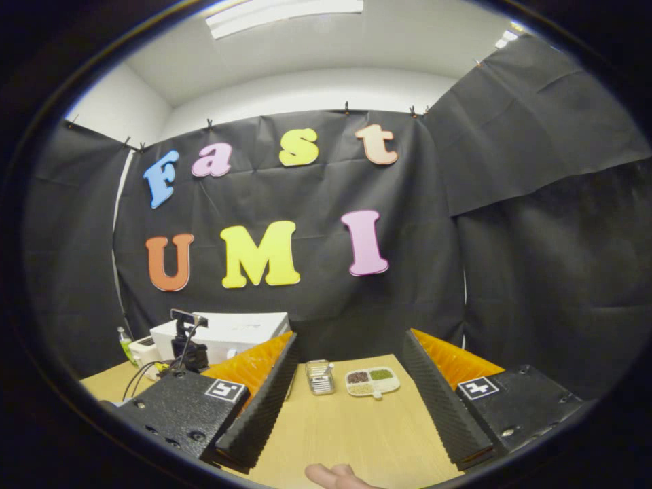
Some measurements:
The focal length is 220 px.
| closer to camera (the surface at x=502, y=164 vs the surface at x=164, y=280) | the surface at x=502, y=164 |
| closer one (the surface at x=509, y=347, the surface at x=176, y=208) | the surface at x=509, y=347 |
| camera depth of the surface at x=274, y=263 | 91.8 centimetres |
| the surface at x=370, y=404 depth (from camera) | 43.0 centimetres |
| depth to the surface at x=490, y=248 | 71.1 centimetres |
| spatial distance the surface at x=490, y=248 to the surface at x=370, y=404 | 78.9 centimetres |
